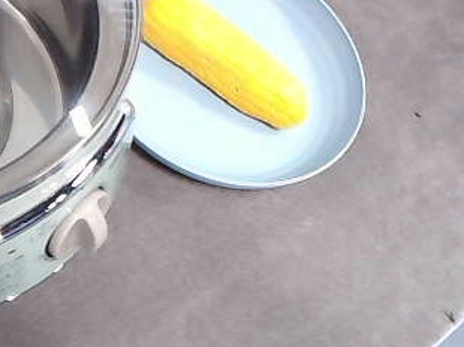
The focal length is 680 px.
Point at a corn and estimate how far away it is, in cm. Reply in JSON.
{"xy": [184, 27], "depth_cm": 44.3}
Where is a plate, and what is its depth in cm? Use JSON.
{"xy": [184, 124], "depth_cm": 45.3}
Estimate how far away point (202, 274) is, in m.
0.42
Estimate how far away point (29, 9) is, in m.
0.38
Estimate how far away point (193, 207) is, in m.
0.43
